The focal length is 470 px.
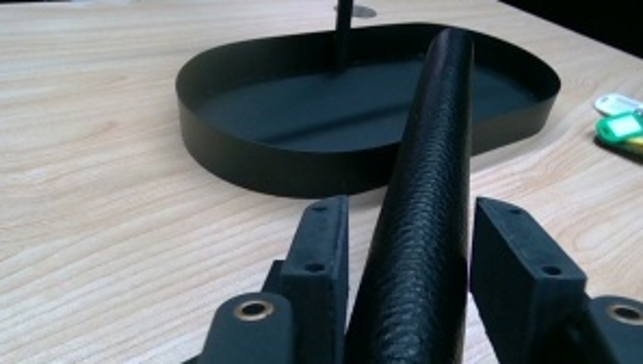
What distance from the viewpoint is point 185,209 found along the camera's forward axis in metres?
0.241

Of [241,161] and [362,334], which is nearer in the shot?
[362,334]

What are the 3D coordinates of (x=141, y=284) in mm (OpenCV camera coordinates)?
(-74, 43, 200)

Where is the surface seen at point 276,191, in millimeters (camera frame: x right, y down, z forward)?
(-24, 6, 254)

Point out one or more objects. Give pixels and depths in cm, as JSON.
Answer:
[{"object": "case", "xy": [427, 167], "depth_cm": 14.2}, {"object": "tray", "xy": [265, 163], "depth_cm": 24.5}]

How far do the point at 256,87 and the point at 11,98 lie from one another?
15.1 centimetres

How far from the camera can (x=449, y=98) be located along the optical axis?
0.191 meters

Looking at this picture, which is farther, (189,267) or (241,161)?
(241,161)

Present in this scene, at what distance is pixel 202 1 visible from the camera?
507 mm

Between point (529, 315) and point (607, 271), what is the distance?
19.4 cm

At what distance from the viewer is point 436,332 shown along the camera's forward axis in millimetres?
80

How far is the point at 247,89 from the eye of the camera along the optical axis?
1.147ft

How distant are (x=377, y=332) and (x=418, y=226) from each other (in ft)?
0.108

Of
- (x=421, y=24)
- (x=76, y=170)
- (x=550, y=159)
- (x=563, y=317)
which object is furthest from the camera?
(x=421, y=24)

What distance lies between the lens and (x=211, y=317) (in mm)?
189

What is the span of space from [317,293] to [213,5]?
1.588ft

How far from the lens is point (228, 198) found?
0.251 meters

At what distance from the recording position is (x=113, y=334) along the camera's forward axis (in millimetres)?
180
